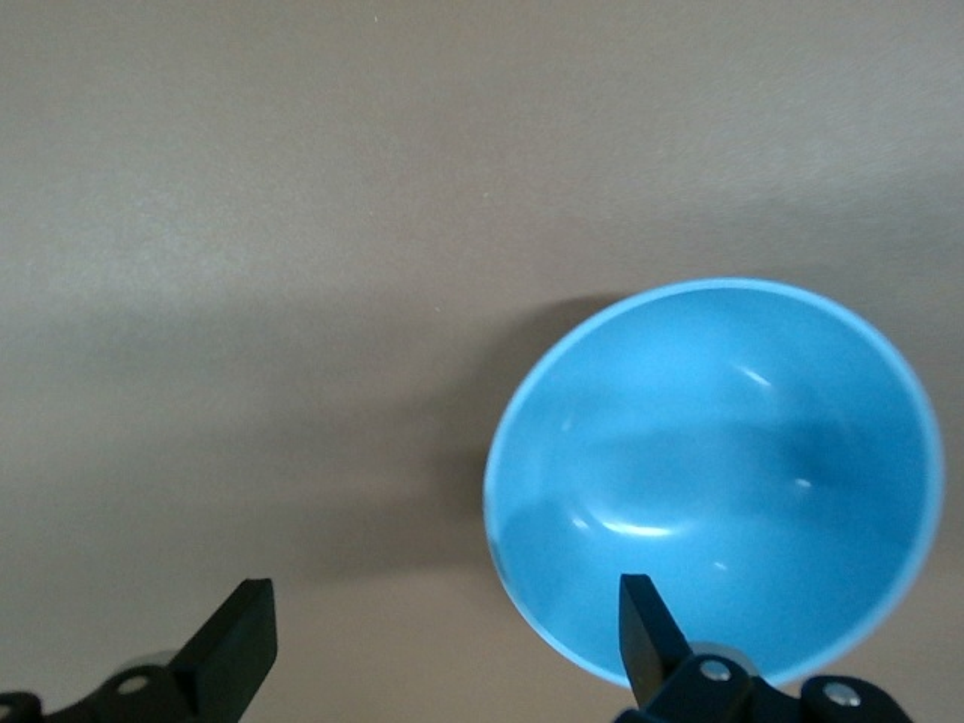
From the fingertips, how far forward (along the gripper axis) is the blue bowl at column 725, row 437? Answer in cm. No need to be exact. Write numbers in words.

Six centimetres

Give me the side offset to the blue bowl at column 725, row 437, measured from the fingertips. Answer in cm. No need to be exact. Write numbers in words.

Ten centimetres to the right

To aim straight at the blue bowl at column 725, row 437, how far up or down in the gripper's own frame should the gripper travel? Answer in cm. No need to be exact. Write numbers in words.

Three centimetres up

